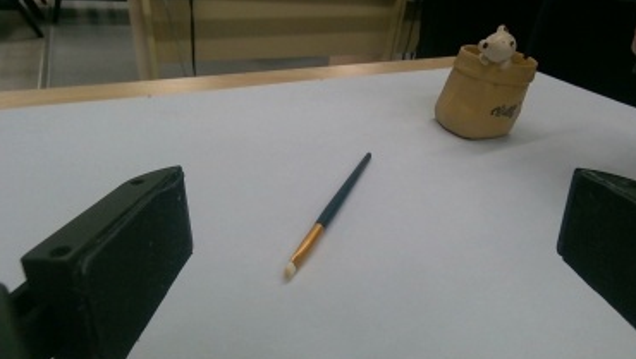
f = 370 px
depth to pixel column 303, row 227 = 23.6 centimeters
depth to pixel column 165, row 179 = 8.5 centimeters
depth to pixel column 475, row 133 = 35.8 centimeters
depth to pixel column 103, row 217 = 6.9 centimeters
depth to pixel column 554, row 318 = 19.5 centimeters
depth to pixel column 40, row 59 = 235.3 centimeters
